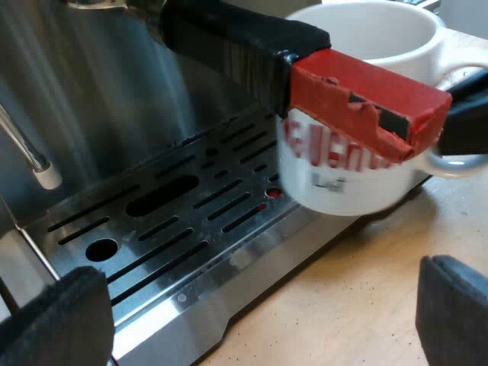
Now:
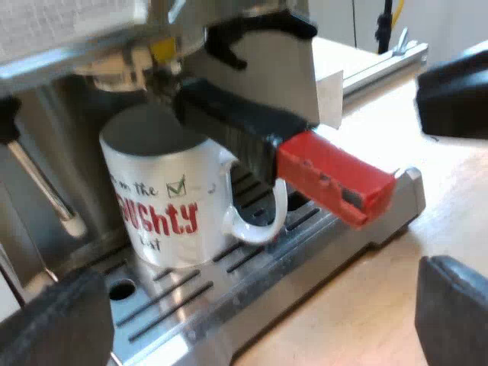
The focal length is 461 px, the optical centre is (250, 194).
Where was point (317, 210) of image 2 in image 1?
hidden
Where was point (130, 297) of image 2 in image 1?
[112, 258]
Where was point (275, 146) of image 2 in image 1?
[290, 62]
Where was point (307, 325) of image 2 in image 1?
[311, 291]
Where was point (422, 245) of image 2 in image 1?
[437, 205]
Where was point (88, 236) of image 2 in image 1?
[65, 189]
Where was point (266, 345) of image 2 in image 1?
[266, 311]
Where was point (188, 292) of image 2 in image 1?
[179, 253]
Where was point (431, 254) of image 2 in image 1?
[446, 215]
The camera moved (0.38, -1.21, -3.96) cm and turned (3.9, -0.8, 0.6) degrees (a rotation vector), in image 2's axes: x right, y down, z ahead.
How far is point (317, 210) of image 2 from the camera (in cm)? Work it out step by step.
Match in image 1: hidden, so can't triangulate
Depth by eye ≈ 37.9 cm
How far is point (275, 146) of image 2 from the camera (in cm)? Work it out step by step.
Match in image 1: (290, 62)
Lens distortion: small
Corrected for the turn = (290, 62) rotated by (-3.9, 0.8, -0.6) degrees = (295, 95)
Shift in y = 95 − 146 = -51 px
Pixels from centre = 95 − 194 = -99 px
Depth = (focal length × move down − pixels from centre × move ahead) ÷ shift = (461 × (-1.21) − (-99) × (-3.96)) ÷ (-51) = (-557.81 − 392.04) ÷ (-51) = -949.85 ÷ (-51) = 18.6 cm
